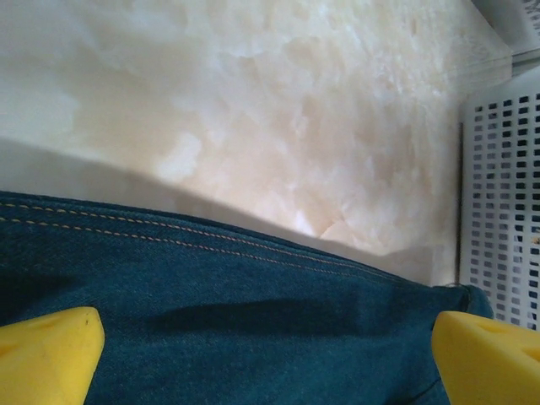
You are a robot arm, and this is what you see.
How far is the cloth at column 220, row 314 in front of your fingers, counting only the direction they point?
a) 0.04 m
b) 0.07 m
c) 0.22 m
d) 0.13 m
Answer: a) 0.04 m
Do we move right or left to line up with the cloth at column 220, row 314?
a) left
b) right
Answer: a) left
